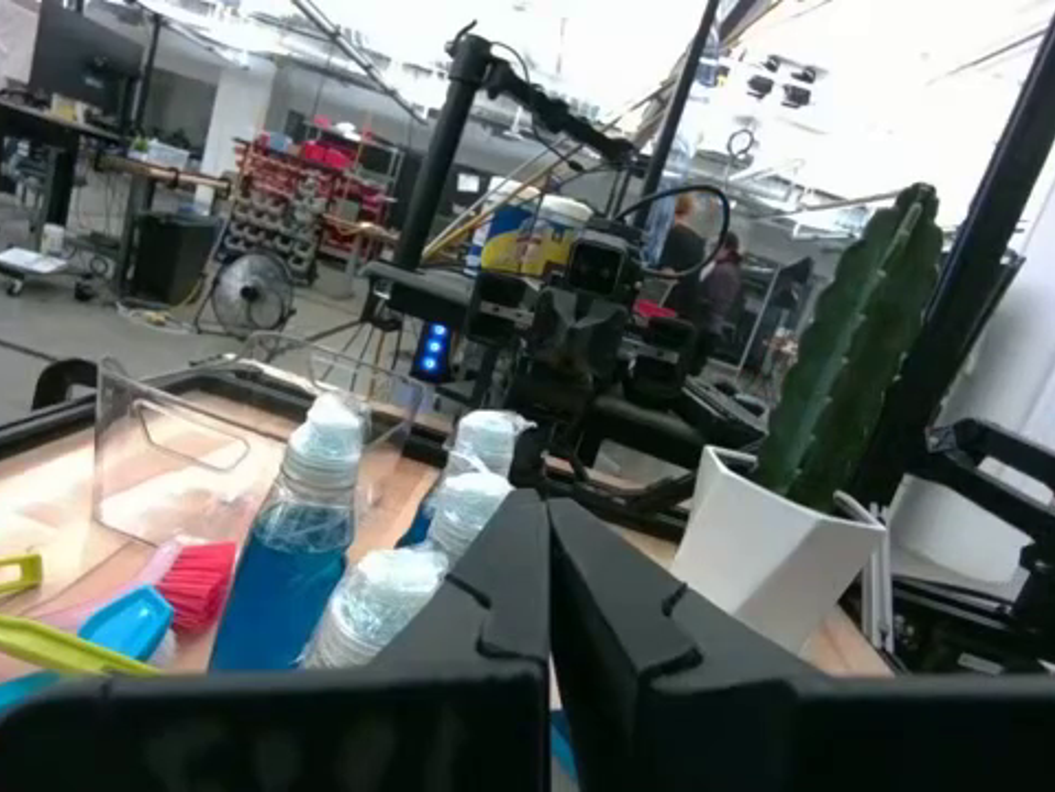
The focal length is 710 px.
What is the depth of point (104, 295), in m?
3.605
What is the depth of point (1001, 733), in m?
0.036
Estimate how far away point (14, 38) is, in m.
3.984
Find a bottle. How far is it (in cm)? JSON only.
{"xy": [289, 573], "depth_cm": 29.2}
